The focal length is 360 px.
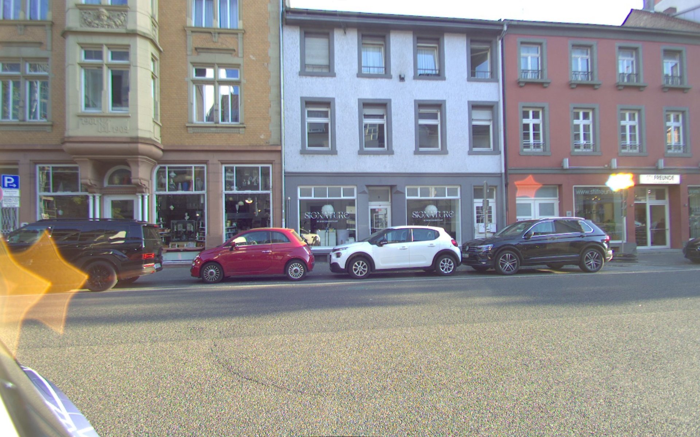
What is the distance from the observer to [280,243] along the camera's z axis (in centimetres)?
1019

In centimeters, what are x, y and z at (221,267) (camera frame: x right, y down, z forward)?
(-336, 132, 990)

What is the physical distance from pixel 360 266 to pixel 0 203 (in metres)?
11.2

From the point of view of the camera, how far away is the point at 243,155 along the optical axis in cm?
1408

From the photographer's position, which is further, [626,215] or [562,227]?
[626,215]

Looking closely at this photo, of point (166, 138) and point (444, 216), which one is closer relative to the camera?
point (166, 138)

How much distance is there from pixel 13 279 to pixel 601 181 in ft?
67.4

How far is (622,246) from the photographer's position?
15917 millimetres

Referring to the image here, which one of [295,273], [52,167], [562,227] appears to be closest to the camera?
[295,273]

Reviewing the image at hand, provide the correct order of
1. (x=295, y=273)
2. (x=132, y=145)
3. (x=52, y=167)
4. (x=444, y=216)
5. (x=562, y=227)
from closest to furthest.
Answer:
1. (x=295, y=273)
2. (x=562, y=227)
3. (x=132, y=145)
4. (x=52, y=167)
5. (x=444, y=216)

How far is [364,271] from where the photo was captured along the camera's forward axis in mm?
10234

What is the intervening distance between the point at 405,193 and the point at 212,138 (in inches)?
312

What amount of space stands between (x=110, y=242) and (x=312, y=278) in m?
5.37

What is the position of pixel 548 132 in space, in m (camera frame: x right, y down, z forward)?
(8.83, -3.58, 15.74)

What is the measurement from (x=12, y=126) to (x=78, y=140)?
3.28m

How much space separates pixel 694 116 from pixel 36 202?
27.8 meters

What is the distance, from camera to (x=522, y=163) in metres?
15.6

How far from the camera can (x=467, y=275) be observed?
34.7ft

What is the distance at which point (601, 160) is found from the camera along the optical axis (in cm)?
1598

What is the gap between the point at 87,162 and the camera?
1253 centimetres

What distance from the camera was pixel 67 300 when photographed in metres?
7.53

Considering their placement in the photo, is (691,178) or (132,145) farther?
(691,178)

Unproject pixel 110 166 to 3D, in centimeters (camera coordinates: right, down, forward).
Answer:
(-858, -182, 1334)
